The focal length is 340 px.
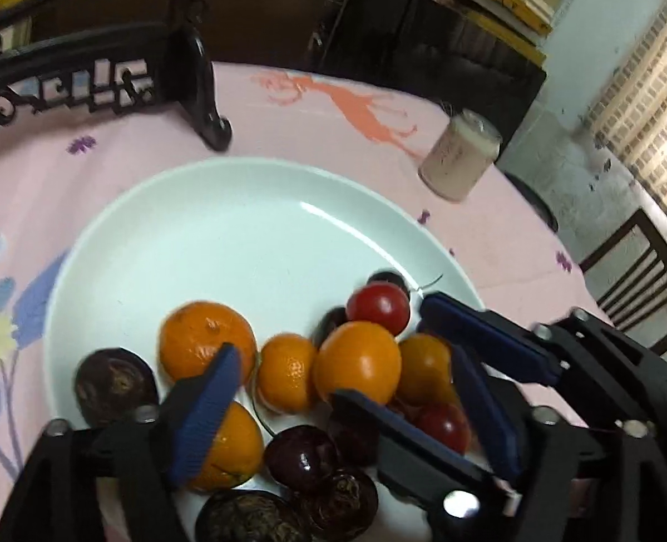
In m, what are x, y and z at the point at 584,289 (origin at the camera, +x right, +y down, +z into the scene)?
(0.329, 0.029, 0.360)

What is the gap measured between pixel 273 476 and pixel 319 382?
0.144 ft

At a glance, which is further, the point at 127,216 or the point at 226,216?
the point at 226,216

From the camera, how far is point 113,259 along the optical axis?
0.491ft

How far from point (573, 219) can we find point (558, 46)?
799 millimetres

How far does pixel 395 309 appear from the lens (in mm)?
157

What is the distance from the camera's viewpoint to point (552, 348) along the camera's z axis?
10.4 cm

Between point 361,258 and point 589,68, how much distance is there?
151.1 centimetres

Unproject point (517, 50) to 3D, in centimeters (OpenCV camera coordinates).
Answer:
(72.0, -86.0, 99.1)

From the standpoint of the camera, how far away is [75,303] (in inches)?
4.84

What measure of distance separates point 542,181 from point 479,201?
4.052 feet

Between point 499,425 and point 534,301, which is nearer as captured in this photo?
point 499,425

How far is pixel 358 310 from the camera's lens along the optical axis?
0.158m

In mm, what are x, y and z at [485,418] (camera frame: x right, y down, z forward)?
(41, 41, 80)

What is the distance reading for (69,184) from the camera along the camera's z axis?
18.7 cm

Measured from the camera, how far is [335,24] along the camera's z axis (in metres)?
0.767

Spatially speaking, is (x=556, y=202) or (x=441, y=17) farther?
(x=556, y=202)

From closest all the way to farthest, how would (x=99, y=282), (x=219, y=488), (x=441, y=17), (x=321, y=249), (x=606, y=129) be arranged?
(x=219, y=488) → (x=99, y=282) → (x=321, y=249) → (x=441, y=17) → (x=606, y=129)

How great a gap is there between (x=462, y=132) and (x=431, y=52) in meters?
0.886

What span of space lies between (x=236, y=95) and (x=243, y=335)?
29.6 centimetres

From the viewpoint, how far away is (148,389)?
120mm

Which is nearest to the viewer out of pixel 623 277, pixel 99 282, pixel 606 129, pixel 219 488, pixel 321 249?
pixel 219 488

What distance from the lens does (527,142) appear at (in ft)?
4.349
